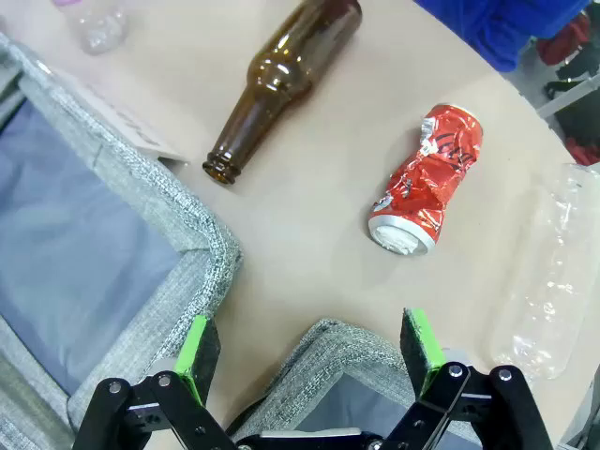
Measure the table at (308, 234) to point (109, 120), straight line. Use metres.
0.170 metres
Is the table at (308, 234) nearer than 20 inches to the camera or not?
yes
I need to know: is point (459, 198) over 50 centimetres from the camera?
no
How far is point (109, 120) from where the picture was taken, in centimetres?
18.9 centimetres
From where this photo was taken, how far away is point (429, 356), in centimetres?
10.1 centimetres
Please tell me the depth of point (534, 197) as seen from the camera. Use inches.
12.2 inches
